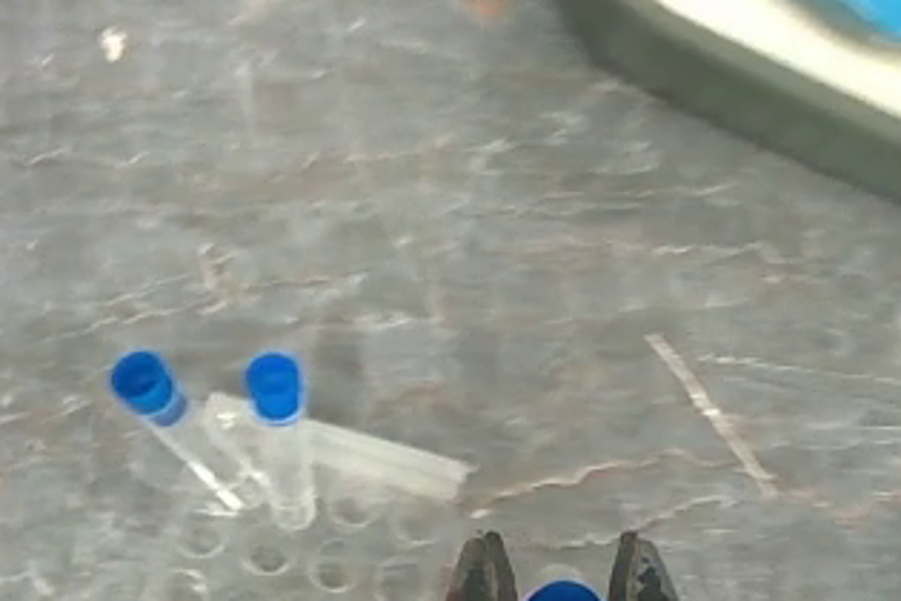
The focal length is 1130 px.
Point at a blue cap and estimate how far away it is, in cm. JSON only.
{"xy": [144, 382], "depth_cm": 25.5}
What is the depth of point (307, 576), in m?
0.338
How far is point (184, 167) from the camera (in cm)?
35.8
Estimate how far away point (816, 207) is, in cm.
42.0
